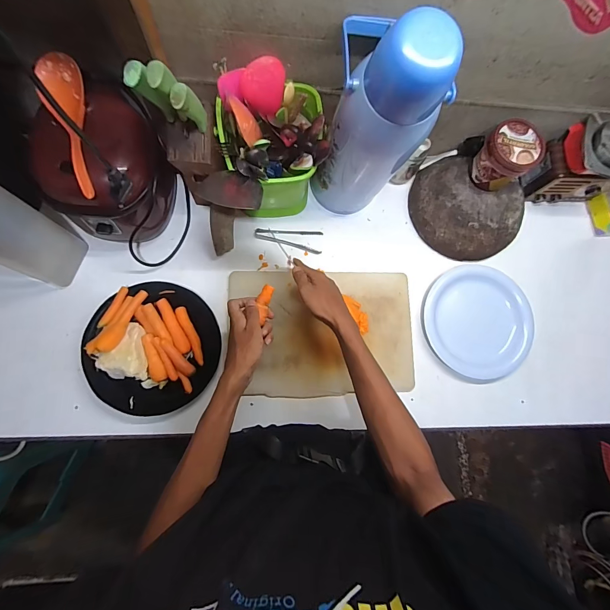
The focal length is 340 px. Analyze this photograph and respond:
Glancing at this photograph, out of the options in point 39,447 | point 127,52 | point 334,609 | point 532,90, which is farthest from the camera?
point 39,447

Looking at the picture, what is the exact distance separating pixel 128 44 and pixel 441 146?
57.9 centimetres

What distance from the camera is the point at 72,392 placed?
0.610m

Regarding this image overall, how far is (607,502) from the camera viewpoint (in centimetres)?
141.5

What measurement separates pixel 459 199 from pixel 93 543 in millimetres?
2056

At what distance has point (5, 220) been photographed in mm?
462

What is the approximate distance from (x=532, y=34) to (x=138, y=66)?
51.4cm

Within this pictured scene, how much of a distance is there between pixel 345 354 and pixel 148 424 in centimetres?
36.6

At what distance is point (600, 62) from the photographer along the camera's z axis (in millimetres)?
504

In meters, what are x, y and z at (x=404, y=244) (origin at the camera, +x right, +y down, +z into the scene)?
(0.205, -0.124, 0.704)

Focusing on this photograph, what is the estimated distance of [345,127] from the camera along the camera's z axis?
45.3 centimetres

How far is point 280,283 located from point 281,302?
0.039 m

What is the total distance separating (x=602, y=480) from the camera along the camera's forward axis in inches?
56.66

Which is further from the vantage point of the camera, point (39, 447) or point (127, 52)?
point (39, 447)

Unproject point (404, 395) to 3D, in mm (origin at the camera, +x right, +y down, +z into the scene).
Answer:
(191, 174, 658)

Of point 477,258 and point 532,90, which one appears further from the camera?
point 477,258

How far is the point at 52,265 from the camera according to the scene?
57.7 centimetres

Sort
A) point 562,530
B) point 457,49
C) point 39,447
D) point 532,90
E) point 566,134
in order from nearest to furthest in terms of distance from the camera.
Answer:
point 457,49 → point 532,90 → point 566,134 → point 39,447 → point 562,530

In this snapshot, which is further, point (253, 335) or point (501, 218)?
point (501, 218)

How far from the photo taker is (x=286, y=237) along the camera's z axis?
0.684 m

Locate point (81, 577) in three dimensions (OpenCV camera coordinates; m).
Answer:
(-1.038, 1.269, 1.594)

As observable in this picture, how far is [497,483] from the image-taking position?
1.610 m

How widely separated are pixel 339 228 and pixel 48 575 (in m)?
1.930
